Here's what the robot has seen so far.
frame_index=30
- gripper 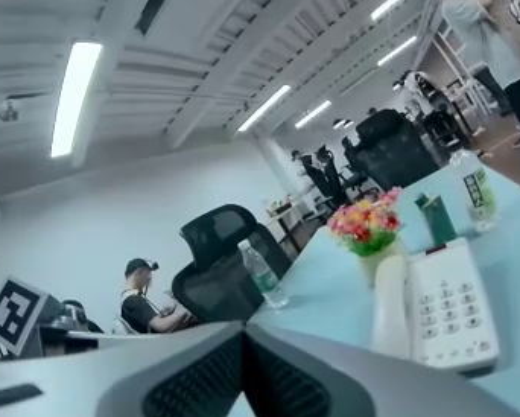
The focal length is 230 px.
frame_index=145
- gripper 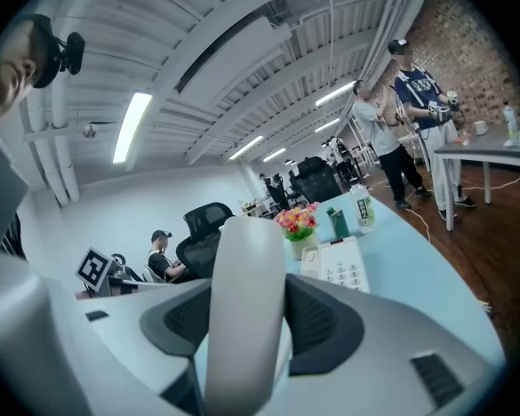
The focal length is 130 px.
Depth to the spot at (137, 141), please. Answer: 1.5m
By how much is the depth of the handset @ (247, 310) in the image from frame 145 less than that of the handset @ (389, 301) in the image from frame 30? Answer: 0.2m
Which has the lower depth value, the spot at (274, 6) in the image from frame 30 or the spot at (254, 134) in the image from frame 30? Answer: the spot at (274, 6) in the image from frame 30
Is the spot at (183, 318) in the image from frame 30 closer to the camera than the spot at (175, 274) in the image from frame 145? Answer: no
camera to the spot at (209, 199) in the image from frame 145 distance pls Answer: 3.5m
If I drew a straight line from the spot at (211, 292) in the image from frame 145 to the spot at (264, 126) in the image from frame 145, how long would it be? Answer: 4.6m
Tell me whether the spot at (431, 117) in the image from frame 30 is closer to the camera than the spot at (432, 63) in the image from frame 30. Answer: yes
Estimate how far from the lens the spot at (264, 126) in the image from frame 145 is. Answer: 3.9m
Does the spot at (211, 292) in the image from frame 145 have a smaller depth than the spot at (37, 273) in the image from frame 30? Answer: yes
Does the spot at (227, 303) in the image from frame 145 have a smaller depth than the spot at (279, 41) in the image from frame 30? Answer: yes
